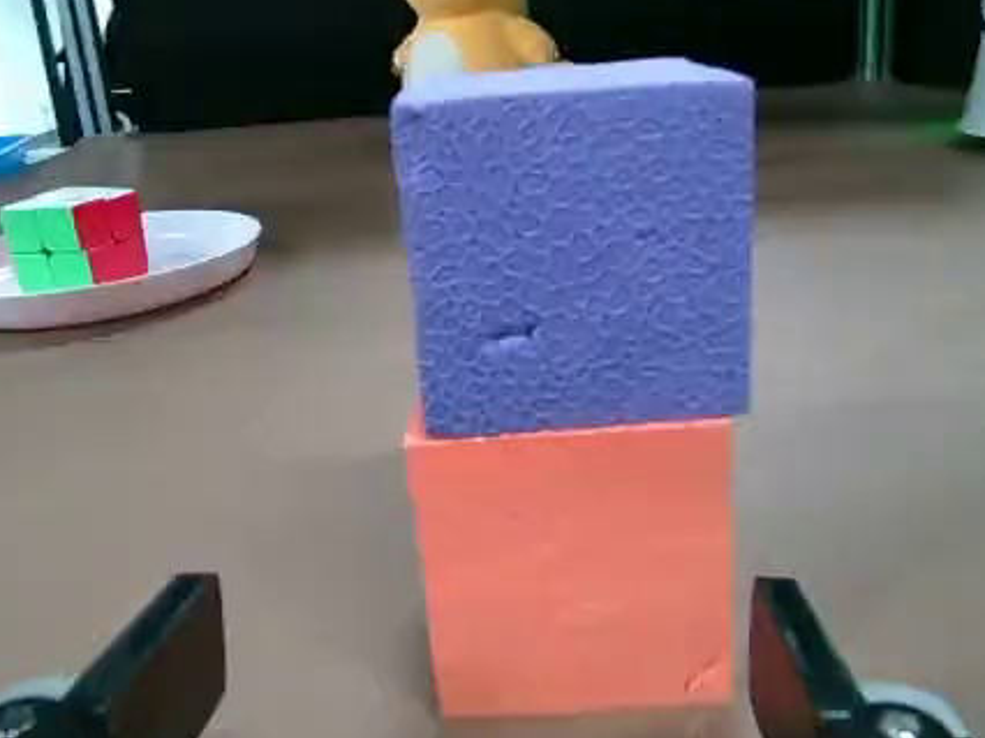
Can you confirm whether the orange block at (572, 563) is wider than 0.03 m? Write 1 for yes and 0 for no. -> 1
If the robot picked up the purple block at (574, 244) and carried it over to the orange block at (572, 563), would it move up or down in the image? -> Down
